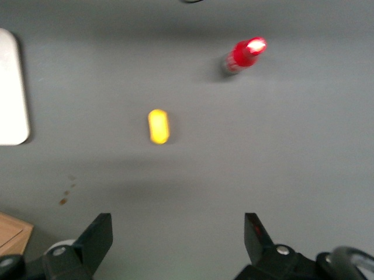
From the viewpoint of this photo, the point at (x=133, y=184) is 58.5 cm away.
Seen from the camera, the point at (x=122, y=172) lies at a depth of 57.9 cm.
Ranking the tray at pixel (x=13, y=87) and the bottle at pixel (x=244, y=55) by depth, the farther comes out as the tray.
Going straight from the tray at pixel (x=13, y=87) to the bottle at pixel (x=244, y=55) covers 53.5 cm.
From the point at (x=277, y=126) to the point at (x=234, y=127) it is 10.8 cm.
Straight-line distance, the point at (x=133, y=184) to the point at (x=65, y=91): 28.4 cm.
In the real scene, the point at (x=66, y=164) and the point at (x=122, y=172) are separated by 14.4 cm, point to point.
From the viewpoint of this photo, the point at (x=103, y=27) is 51.5 cm away.
